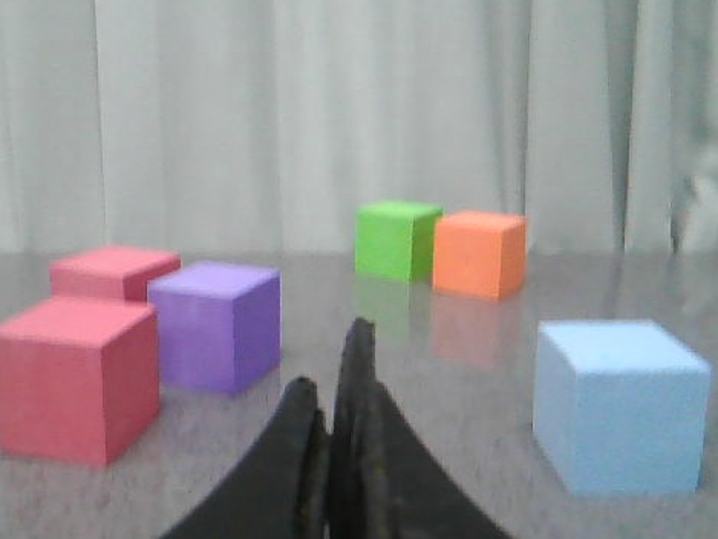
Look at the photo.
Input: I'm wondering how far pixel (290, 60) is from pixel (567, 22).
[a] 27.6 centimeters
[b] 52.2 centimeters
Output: [a]
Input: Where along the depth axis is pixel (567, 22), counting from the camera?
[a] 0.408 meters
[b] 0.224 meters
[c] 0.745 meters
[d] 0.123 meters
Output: [c]
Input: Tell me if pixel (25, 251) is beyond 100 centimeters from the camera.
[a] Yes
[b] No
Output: [b]
